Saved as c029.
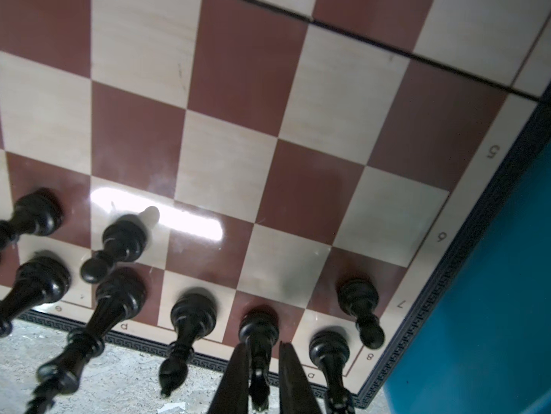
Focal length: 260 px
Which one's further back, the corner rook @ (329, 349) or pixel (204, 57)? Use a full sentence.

As for the corner rook @ (329, 349) and pixel (204, 57), the farther away is the corner rook @ (329, 349).

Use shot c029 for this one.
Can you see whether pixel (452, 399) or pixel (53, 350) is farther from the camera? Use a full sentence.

Of pixel (452, 399) and pixel (53, 350), the one farther from the camera is pixel (53, 350).

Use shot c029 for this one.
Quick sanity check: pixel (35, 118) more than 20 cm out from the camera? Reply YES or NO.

NO

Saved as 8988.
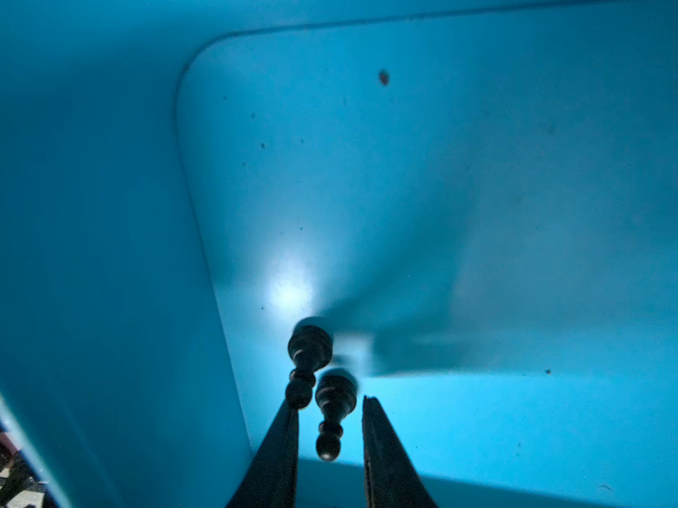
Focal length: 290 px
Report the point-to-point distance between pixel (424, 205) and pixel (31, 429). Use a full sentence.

The distance of pixel (424, 205) from pixel (31, 429) is about 9.0 cm.

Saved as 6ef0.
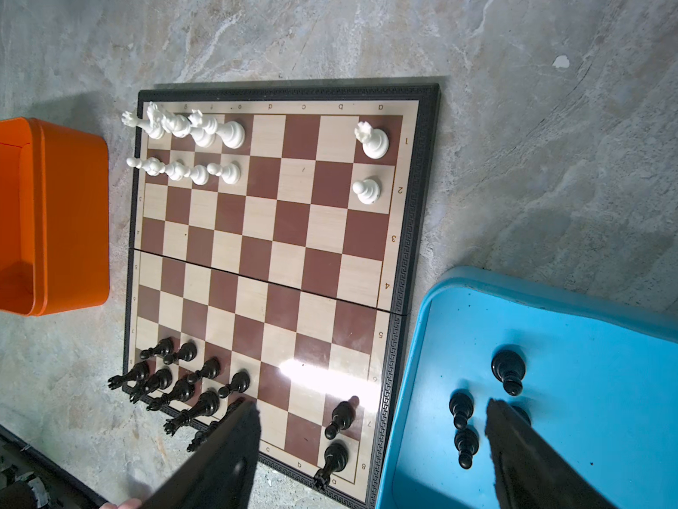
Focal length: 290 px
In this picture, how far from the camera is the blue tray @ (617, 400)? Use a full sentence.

The z-distance from the camera to the blue tray @ (617, 400) is 15.1 cm.

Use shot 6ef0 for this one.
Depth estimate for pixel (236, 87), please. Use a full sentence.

From the lens, pixel (236, 87) is about 27.1 cm away.

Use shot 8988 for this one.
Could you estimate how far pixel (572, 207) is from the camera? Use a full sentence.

Pixel (572, 207) appears at a camera distance of 7.5 cm.

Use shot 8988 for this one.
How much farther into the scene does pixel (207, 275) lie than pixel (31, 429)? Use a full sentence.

The extra depth of pixel (207, 275) over pixel (31, 429) is 5.0 cm.

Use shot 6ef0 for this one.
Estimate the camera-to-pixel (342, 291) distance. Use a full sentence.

From the lens, pixel (342, 291) is about 21.4 cm away.

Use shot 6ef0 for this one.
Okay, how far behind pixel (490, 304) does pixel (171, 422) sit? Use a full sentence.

Subtracting the depth of pixel (490, 304) from that of pixel (171, 422) gives 6.6 cm.

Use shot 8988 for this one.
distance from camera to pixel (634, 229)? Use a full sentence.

The camera is separated from pixel (634, 229) by 7.5 cm.

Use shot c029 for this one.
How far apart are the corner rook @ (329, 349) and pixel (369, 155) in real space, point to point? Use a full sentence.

Pixel (369, 155) lies at a distance from the corner rook @ (329, 349) of about 7.7 cm.

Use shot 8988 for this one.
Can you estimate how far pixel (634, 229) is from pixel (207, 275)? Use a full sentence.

The actual distance between pixel (207, 275) and pixel (634, 229) is close to 12.1 cm.

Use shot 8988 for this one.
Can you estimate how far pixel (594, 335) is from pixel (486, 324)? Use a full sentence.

As the crow flies, pixel (486, 324) to pixel (594, 335) is 3.0 cm.

